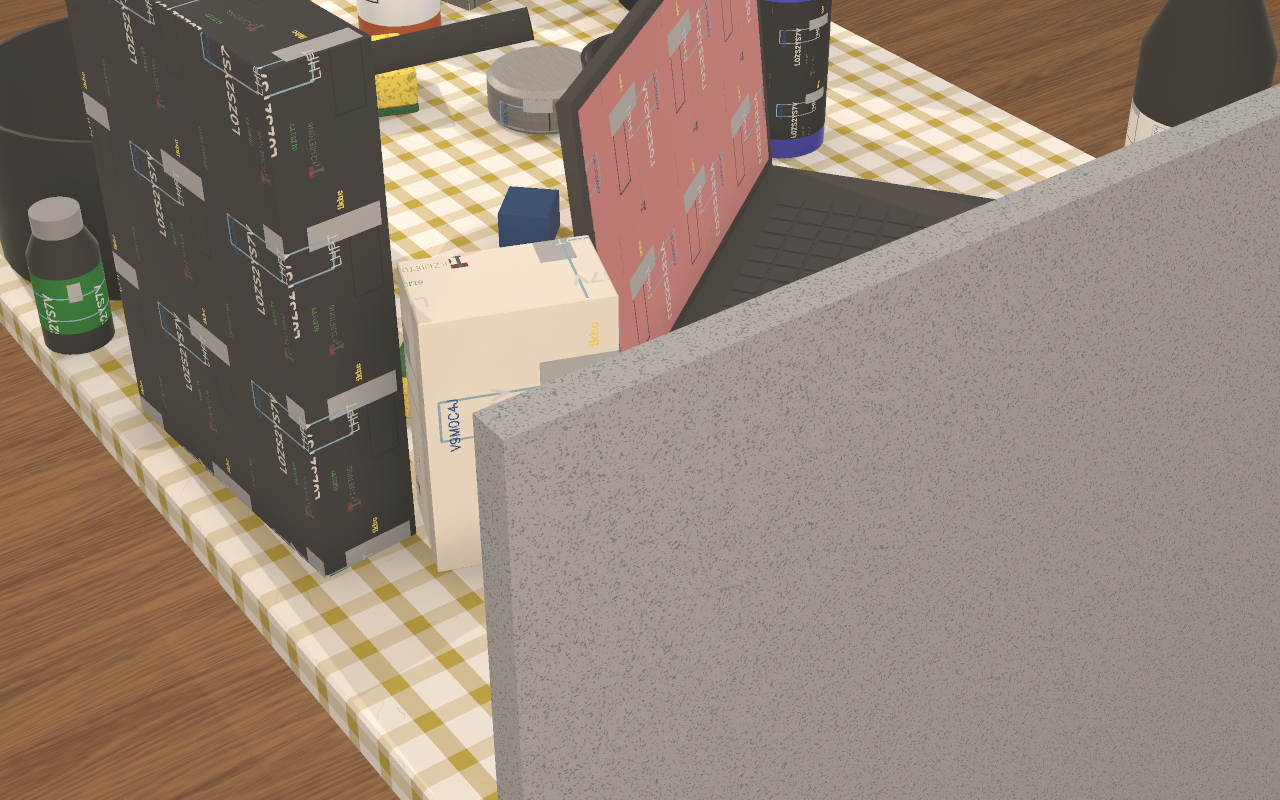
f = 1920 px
> Could you estimate how far the bottle at (67, 278) is from the camera?
115.1 cm.
> what is distance of the can at (531, 87) to the camera
140.1 cm.
> Any idea how far the block at (528, 216) is from the bottle at (67, 278)?
29.6 cm.
> depth from camera for the surface at (1015, 654)
94.3 cm.
> how far away is the surface at (1015, 654) from the box at (256, 255)
41.6 cm.
> What distance is the block at (528, 216) from the camera at?
126.3 cm.
> what depth is the box at (256, 255) at
91.9 cm.
